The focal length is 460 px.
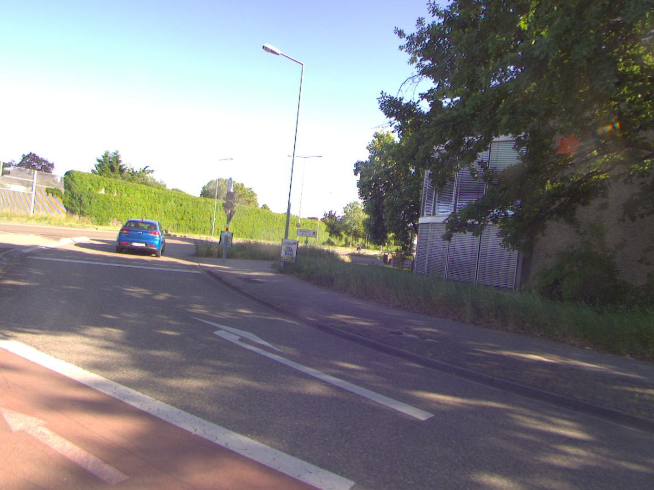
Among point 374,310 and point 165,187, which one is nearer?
point 374,310

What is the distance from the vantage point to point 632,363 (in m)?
8.00

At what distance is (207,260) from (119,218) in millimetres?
40244

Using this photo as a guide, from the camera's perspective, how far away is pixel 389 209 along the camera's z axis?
100.0 feet

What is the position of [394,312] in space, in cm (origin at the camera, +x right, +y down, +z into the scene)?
(160, 154, 1080)

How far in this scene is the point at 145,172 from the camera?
64.7 metres

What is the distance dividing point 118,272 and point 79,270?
0.99m

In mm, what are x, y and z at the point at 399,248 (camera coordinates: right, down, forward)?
(5034, 258, 32048)

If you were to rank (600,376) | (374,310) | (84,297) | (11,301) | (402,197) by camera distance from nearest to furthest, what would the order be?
1. (600,376)
2. (11,301)
3. (84,297)
4. (374,310)
5. (402,197)

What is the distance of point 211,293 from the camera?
11358 mm

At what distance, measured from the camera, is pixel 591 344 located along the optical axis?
887 centimetres

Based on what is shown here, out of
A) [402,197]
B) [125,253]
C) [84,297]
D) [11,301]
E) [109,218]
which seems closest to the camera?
[11,301]

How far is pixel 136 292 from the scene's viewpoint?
9.95 metres

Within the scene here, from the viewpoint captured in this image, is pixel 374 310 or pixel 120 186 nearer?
pixel 374 310

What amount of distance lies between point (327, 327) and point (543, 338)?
4.47 metres

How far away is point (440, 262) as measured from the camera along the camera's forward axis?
20178 millimetres

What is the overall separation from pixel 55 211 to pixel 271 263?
3913cm

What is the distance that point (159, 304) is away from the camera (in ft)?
29.2

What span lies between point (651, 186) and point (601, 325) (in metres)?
7.48

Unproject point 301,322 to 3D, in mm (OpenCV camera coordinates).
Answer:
(-519, 1486, 9021)

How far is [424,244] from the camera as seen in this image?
2173 cm

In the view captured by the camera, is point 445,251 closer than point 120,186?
Yes

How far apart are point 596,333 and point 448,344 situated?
3.26 metres
